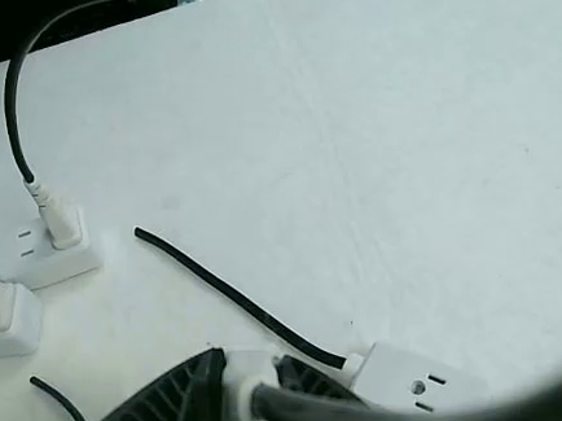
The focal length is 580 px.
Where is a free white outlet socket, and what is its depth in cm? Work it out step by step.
Pixel: (27, 259)
Endpoints: (32, 222), (55, 282)
Size in the image = √((55 - 32)² + (282 - 222)²) = 64 px
Real size ≈ 3.1 cm
Distance from the camera = focal length · real size / size in the image = 580 · 3.1 / 64 = 28.1 cm
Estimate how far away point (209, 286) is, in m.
0.277
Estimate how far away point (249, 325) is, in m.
0.265
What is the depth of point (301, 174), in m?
0.300
